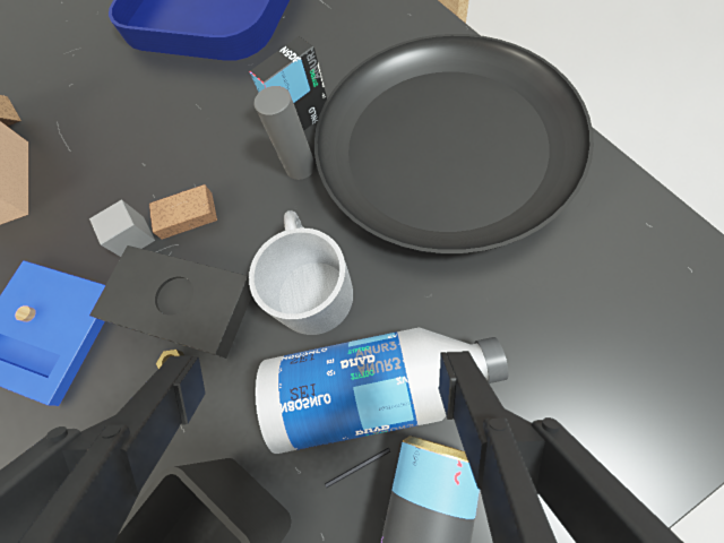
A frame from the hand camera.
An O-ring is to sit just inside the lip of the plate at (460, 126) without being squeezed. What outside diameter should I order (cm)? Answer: 24.2 cm
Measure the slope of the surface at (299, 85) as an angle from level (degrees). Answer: 90 deg
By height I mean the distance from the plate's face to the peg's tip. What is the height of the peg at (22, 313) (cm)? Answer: 0.6 cm
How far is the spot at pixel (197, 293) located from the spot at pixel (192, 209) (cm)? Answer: 8.8 cm
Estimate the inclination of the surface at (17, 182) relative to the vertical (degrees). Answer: 0 deg
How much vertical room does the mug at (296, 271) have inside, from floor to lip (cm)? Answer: 5.5 cm
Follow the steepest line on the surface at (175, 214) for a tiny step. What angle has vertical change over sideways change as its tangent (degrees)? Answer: 0 deg
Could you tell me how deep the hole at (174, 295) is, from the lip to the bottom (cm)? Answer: 0.4 cm
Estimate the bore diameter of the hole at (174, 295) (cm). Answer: 3.4 cm
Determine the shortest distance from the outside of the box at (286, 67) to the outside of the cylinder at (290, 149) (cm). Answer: 2.0 cm
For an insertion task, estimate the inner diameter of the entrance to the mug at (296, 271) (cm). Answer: 6.5 cm
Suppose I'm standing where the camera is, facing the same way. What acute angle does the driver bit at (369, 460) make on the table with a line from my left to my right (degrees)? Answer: 27 deg
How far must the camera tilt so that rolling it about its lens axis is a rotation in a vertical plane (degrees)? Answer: 67 deg
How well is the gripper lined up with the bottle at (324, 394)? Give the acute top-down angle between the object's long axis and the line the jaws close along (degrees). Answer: 10 deg
